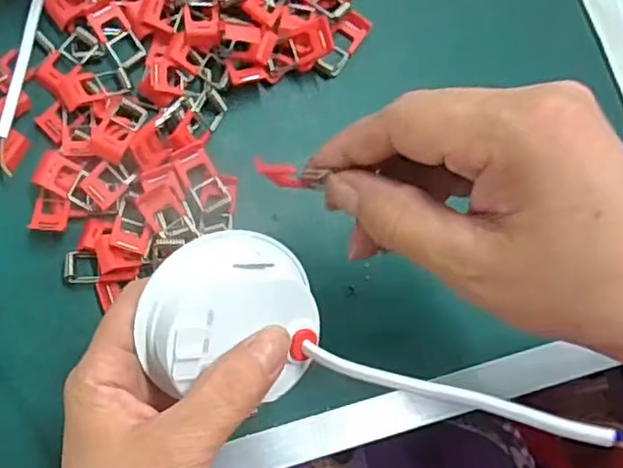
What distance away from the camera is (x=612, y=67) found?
38.3 cm

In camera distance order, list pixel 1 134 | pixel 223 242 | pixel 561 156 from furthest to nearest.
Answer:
pixel 1 134 > pixel 223 242 > pixel 561 156

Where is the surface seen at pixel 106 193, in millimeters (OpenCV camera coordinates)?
(-102, -20, 297)

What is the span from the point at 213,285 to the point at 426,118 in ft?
0.283

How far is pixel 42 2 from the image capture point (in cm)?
31.6

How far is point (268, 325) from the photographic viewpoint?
0.226 m

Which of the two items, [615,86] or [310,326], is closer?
[310,326]

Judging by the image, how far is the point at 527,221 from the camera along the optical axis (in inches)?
7.81

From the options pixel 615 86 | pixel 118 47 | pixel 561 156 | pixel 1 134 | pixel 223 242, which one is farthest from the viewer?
pixel 615 86

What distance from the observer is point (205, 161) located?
31.6 cm

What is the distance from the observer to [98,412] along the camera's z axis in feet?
0.688

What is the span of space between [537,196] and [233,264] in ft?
0.312

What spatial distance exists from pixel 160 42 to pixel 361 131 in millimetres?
156

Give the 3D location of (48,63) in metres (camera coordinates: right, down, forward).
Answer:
(-0.137, -0.089, 0.312)

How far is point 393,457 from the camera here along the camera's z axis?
40.3cm

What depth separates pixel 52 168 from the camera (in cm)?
29.0

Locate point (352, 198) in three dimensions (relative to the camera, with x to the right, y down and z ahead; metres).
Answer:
(0.013, -0.012, 0.228)

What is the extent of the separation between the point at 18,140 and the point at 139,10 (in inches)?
3.62

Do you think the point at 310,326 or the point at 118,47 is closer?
the point at 310,326

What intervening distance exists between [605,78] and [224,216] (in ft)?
0.717

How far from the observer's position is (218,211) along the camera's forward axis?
313 millimetres

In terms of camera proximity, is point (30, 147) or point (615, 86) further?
point (615, 86)

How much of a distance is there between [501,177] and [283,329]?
8.7 cm
